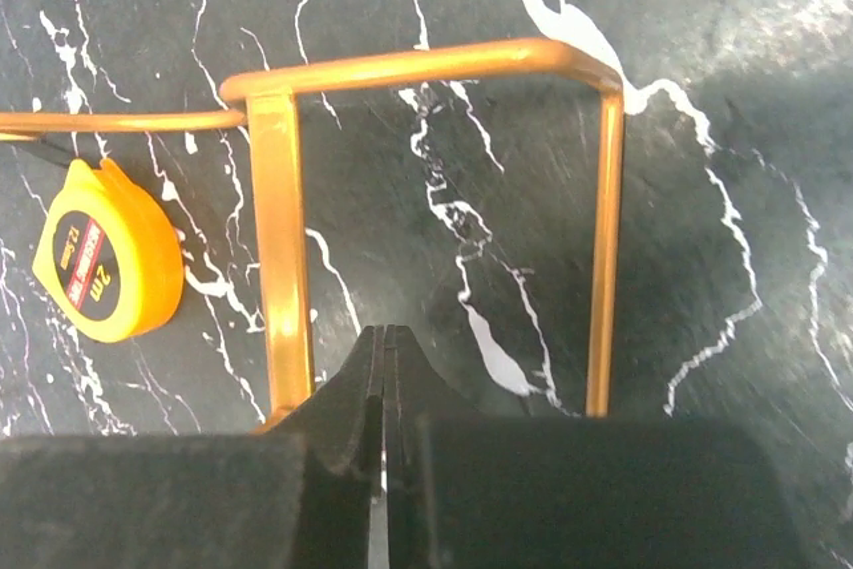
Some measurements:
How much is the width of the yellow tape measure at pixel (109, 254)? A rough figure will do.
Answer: Approx. 6 cm
